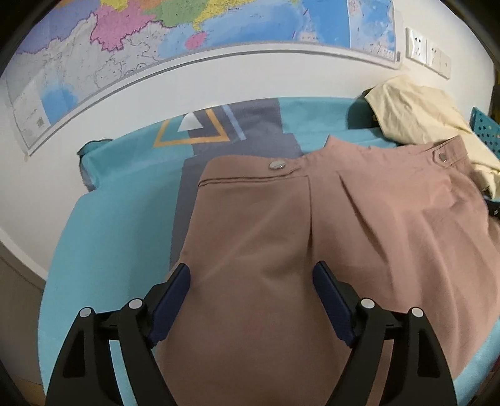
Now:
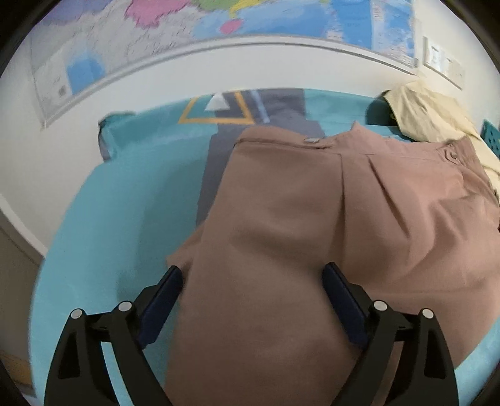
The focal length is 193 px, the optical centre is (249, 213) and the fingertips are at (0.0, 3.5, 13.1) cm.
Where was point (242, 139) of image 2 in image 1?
[205, 178]
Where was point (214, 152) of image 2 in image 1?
[188, 179]
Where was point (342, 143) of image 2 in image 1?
[313, 163]
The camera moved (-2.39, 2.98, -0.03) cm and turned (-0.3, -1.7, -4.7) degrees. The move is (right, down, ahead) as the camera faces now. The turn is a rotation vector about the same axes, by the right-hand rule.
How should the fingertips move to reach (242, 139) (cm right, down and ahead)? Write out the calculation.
In image 1: (205, 178)
Lens distortion: too large to triangulate
Depth by eye ≈ 16.0 cm
Right of the camera ≈ -0.6 cm
Down from the camera ≈ -6.5 cm
From the fingertips = (right, down, depth) − fingertips = (-0.6, -6.5, 16.0) − (0.0, 3.5, 13.1) = (-0.6, -10.0, 2.9) cm
If I closed now, would that point be between the fingertips? no
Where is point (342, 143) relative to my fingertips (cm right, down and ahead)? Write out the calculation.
In image 1: (313, 163)
Lens distortion: too large to triangulate
Depth by eye ≈ 16.0 cm
Right of the camera ≈ 8.9 cm
Down from the camera ≈ -6.6 cm
From the fingertips = (right, down, depth) − fingertips = (8.9, -6.6, 16.0) − (0.0, 3.5, 13.1) = (8.9, -10.1, 2.9) cm
If I closed now, would that point be between the fingertips? no
